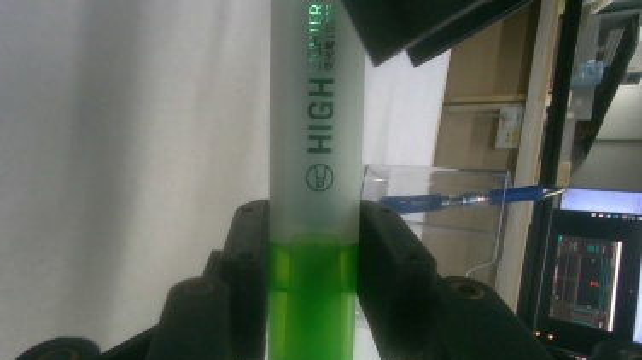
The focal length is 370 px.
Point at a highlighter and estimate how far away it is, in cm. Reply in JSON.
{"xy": [316, 52], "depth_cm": 7.5}
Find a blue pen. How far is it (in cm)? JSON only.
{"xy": [429, 202], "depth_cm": 26.7}
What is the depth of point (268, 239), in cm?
8.1
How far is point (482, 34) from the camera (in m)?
1.643
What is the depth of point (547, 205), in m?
1.075
